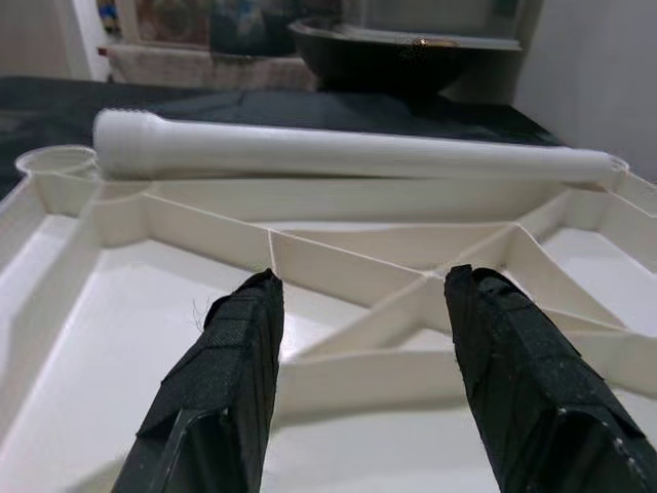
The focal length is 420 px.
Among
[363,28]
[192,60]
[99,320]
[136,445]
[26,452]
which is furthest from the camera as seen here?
[192,60]

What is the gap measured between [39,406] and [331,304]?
5.40 inches

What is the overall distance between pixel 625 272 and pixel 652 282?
0.016 metres

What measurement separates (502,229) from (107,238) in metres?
0.258

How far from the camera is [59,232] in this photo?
268 millimetres

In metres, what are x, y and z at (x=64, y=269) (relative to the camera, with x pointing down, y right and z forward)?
(0.016, -0.135, 0.207)

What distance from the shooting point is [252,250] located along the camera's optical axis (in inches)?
9.56

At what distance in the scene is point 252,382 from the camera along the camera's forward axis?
70 millimetres

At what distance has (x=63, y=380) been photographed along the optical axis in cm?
17.6

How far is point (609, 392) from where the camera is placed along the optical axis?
0.203ft

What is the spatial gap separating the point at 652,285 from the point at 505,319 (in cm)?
27.0

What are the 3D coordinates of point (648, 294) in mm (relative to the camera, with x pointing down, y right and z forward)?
(37, 206, 266)

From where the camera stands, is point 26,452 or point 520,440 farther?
point 26,452

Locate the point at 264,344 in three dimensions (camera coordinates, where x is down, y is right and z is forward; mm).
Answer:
(21, -13, 80)

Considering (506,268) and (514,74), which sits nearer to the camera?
(506,268)

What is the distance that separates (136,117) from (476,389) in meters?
0.265

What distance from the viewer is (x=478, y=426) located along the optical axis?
0.082m

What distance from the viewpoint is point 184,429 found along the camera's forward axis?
0.058 m

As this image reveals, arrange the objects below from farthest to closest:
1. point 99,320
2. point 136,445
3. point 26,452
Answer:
point 99,320, point 26,452, point 136,445

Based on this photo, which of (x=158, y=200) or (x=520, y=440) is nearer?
(x=520, y=440)

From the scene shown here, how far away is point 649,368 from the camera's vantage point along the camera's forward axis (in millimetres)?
181

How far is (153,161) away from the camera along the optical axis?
0.896 feet

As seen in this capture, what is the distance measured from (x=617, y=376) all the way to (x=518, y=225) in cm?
11.6
